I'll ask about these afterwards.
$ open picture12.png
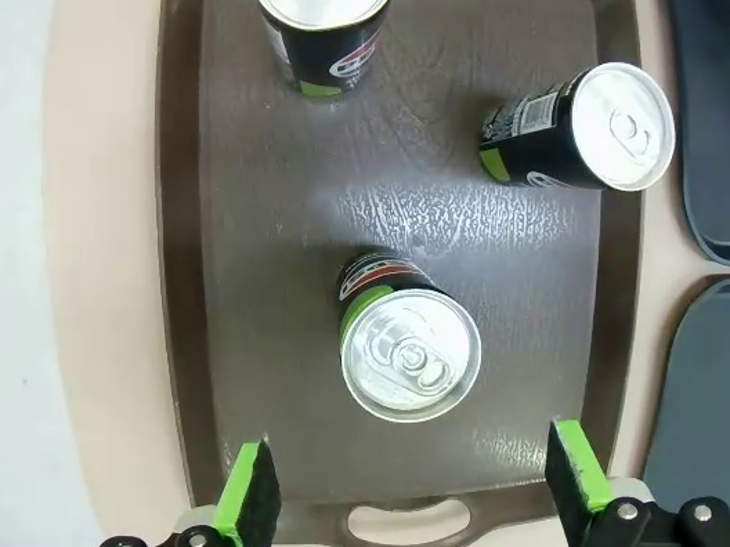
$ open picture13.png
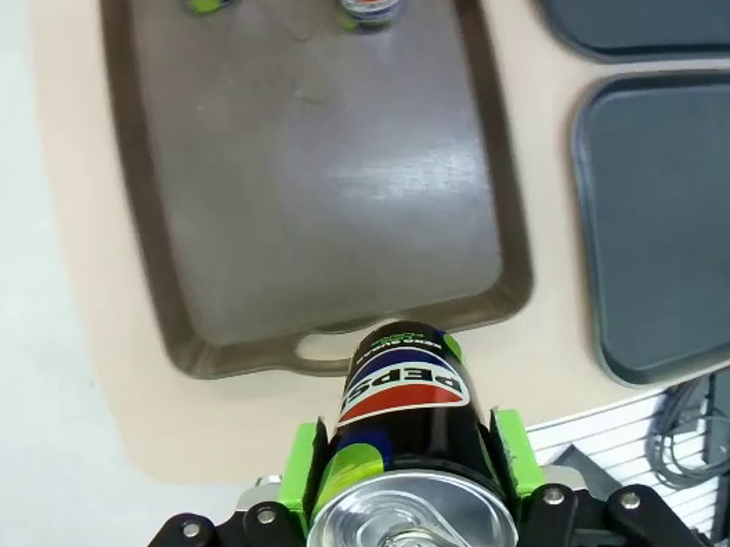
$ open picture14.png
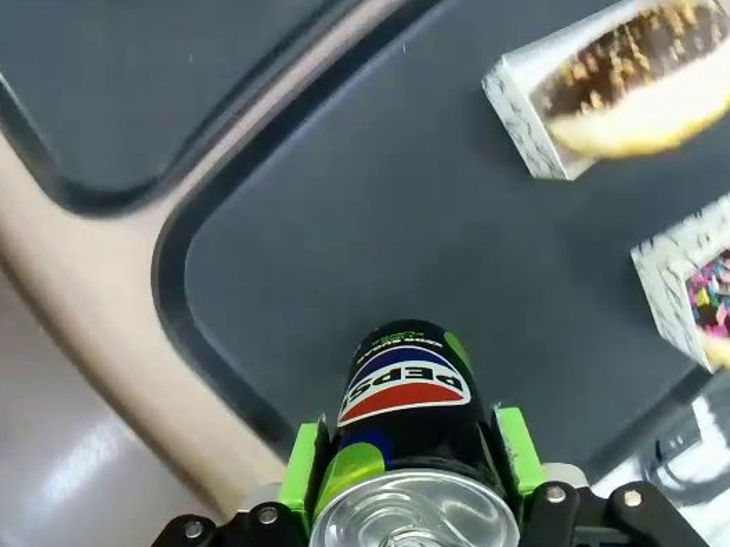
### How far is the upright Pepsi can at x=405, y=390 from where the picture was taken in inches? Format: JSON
{"answer_in": 5.3}

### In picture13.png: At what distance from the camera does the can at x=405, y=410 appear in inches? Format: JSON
{"answer_in": 4.8}

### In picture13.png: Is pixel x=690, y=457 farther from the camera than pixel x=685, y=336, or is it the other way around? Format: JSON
{"answer": "pixel x=690, y=457"}

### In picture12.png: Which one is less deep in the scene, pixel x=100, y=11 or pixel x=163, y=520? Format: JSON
{"answer": "pixel x=100, y=11"}

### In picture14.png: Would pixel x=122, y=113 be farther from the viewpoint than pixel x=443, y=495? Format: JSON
{"answer": true}

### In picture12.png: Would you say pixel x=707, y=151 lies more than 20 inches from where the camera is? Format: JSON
{"answer": false}

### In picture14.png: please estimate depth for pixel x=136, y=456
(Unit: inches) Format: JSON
{"answer_in": 11.0}

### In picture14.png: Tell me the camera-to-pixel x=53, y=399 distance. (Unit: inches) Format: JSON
{"answer_in": 10.8}

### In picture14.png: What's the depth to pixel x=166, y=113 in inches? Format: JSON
{"answer_in": 9.3}

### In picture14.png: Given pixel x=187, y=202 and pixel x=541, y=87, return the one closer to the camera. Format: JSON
{"answer": "pixel x=541, y=87"}

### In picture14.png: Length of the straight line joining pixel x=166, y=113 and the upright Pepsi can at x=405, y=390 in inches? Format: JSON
{"answer_in": 7.5}

